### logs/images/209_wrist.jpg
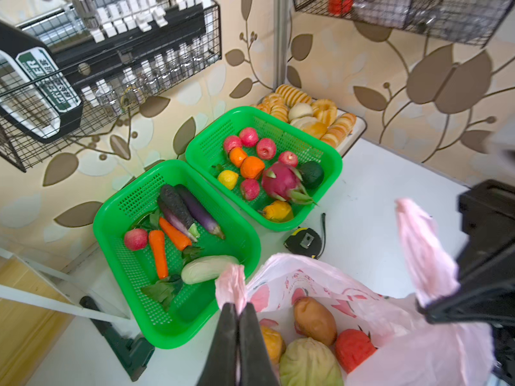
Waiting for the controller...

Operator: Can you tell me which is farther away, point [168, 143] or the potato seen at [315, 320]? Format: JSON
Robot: {"estimate": "point [168, 143]"}
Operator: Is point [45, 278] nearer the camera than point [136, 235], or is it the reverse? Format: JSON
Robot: {"estimate": "point [45, 278]"}
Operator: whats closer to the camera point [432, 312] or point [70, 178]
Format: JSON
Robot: {"estimate": "point [432, 312]"}
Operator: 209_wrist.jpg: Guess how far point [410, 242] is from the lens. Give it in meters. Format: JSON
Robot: {"estimate_m": 0.137}
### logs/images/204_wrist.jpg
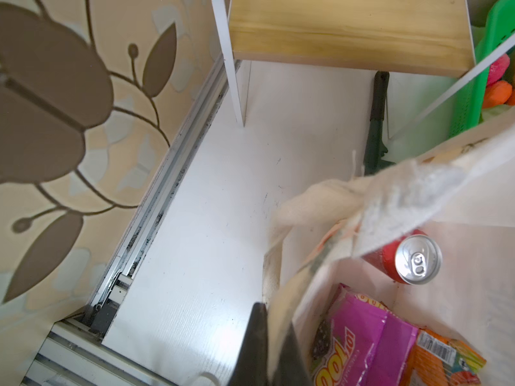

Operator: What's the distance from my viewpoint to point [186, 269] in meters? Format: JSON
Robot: {"estimate_m": 0.356}
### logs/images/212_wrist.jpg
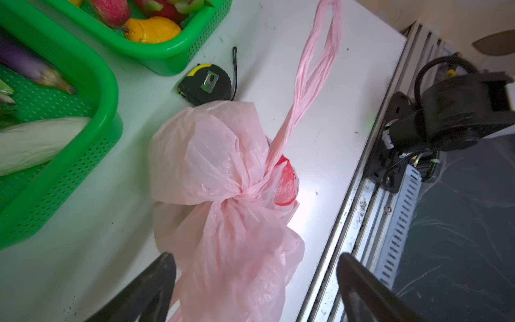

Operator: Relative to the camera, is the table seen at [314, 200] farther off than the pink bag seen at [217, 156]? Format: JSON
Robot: {"estimate": true}
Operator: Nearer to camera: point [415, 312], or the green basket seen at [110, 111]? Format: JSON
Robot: {"estimate": "green basket seen at [110, 111]"}
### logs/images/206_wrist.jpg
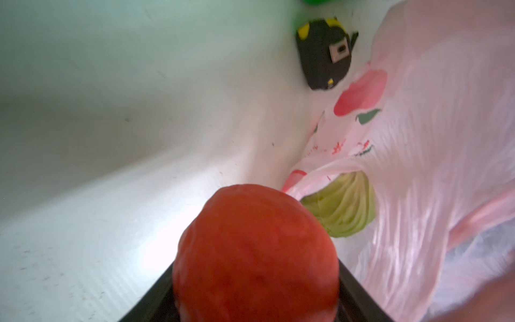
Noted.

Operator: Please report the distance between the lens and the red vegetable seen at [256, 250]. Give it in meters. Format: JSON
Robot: {"estimate_m": 0.060}
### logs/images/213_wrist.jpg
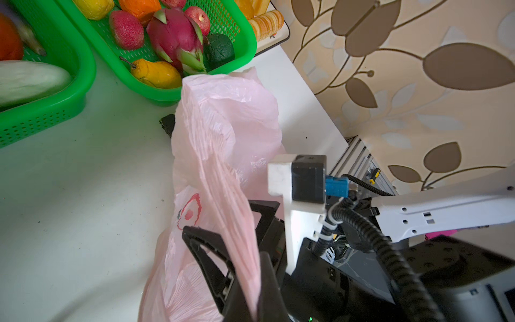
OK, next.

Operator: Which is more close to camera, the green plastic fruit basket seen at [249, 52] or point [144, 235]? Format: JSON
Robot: {"estimate": "point [144, 235]"}
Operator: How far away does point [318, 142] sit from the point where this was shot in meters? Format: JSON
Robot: {"estimate_m": 0.511}
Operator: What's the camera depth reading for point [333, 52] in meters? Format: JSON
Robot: {"estimate_m": 0.521}
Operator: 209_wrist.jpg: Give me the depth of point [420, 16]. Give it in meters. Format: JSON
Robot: {"estimate_m": 0.385}
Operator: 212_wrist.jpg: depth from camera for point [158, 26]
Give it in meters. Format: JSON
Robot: {"estimate_m": 0.243}
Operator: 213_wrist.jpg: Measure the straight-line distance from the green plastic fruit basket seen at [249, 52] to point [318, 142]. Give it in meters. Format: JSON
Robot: {"estimate_m": 0.291}
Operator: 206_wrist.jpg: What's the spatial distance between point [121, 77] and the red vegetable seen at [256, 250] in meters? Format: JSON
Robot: {"estimate_m": 0.162}
